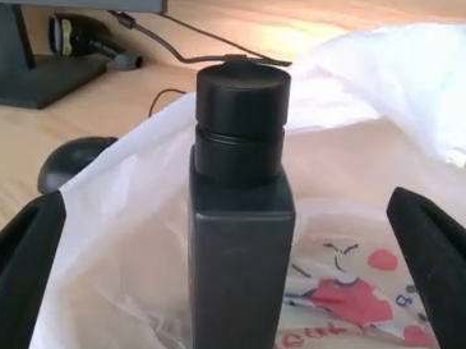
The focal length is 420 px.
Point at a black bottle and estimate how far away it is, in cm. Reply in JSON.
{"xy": [241, 201], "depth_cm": 14.0}
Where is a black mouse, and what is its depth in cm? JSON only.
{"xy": [77, 154], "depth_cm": 31.5}
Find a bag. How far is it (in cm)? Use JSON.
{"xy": [418, 102], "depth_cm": 17.7}
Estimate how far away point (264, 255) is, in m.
0.143
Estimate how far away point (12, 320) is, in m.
0.084
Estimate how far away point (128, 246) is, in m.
0.200
